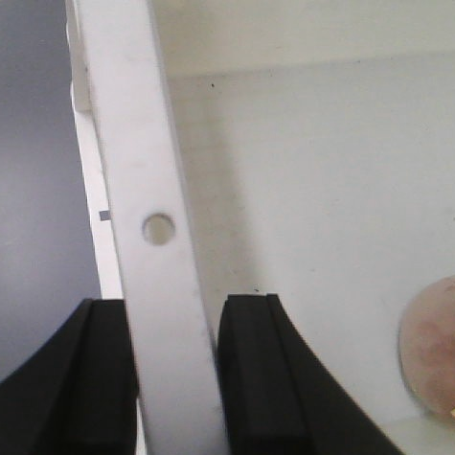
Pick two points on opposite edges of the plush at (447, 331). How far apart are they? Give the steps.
Actual size ≈ 8.4 cm
Endpoints: (447, 277), (447, 422)
Size in pixels = 422 - 277 = 145 px
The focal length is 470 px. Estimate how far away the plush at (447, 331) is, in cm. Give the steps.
Distance from the camera = focal length × actual size / size in pixels = 470 × 8.4 / 145 = 27.2 cm
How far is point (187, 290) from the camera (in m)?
0.088
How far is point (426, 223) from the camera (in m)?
0.332
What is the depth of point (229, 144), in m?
0.335
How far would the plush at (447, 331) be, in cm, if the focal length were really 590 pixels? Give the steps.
Distance from the camera = focal length × actual size / size in pixels = 590 × 8.4 / 145 = 34.2 cm
